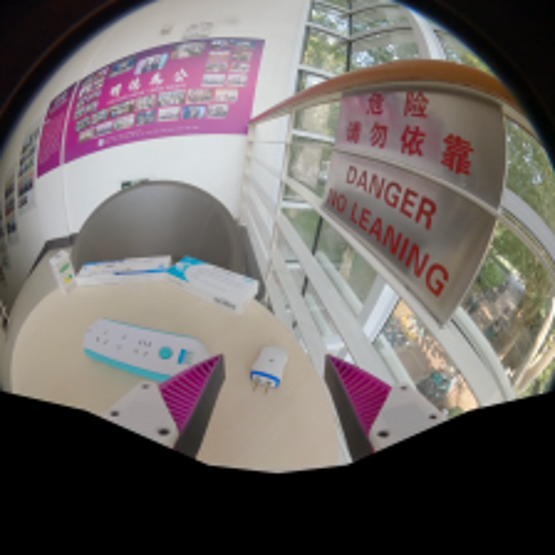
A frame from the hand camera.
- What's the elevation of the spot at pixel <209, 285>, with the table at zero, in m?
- about 0.022 meters
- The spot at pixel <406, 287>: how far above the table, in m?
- about 0.097 meters
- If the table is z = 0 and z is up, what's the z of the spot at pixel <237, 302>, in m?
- about 0.019 meters
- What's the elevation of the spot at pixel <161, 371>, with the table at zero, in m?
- about 0.028 meters
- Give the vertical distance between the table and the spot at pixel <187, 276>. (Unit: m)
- about 0.023 meters
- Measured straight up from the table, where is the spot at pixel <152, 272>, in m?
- about 0.016 meters
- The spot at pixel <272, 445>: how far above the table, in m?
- about 0.000 meters
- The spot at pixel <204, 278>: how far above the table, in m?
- about 0.024 meters
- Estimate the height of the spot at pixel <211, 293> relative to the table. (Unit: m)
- about 0.018 meters
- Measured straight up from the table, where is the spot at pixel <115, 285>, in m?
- about 0.000 meters
